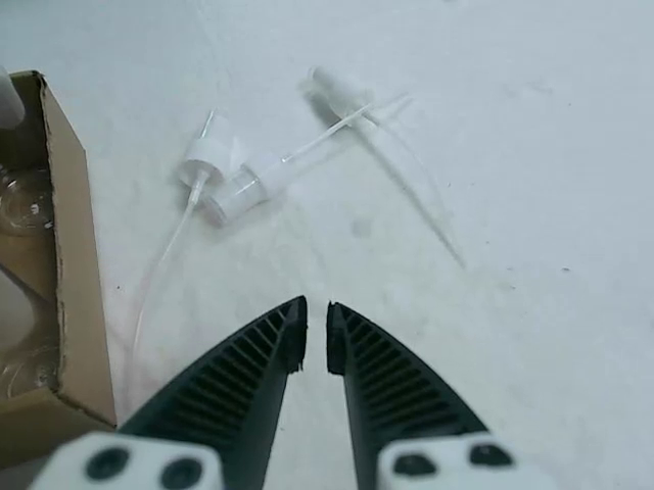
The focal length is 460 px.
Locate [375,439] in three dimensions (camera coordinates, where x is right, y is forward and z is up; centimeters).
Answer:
(0.7, 8.4, -3.5)

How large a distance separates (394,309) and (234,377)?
129mm

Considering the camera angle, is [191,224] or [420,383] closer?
[420,383]

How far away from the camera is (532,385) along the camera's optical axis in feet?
0.668

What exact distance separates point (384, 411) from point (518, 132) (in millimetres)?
240

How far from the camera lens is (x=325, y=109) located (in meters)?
0.285

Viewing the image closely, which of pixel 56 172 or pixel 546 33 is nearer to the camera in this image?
pixel 56 172

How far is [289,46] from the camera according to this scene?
12.45 inches

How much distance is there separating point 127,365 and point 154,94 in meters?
0.171

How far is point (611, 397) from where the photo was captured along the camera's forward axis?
202 millimetres

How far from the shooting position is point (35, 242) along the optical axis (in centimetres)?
22.7

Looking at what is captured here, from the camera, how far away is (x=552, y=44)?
1.085 ft

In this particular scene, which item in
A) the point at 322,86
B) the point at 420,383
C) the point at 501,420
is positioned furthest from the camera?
the point at 322,86

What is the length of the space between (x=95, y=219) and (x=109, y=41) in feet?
0.488

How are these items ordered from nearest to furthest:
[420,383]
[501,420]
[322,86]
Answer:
[420,383] < [501,420] < [322,86]

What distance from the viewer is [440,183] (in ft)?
0.850

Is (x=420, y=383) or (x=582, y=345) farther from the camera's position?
(x=582, y=345)

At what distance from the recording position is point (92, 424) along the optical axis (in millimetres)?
166

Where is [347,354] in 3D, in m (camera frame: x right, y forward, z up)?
(0.003, 0.112, -0.027)

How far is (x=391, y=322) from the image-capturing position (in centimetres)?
21.6

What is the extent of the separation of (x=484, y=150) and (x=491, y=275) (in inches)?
3.29

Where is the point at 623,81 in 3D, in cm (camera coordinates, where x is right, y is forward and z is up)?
(19.5, 31.3, 11.2)
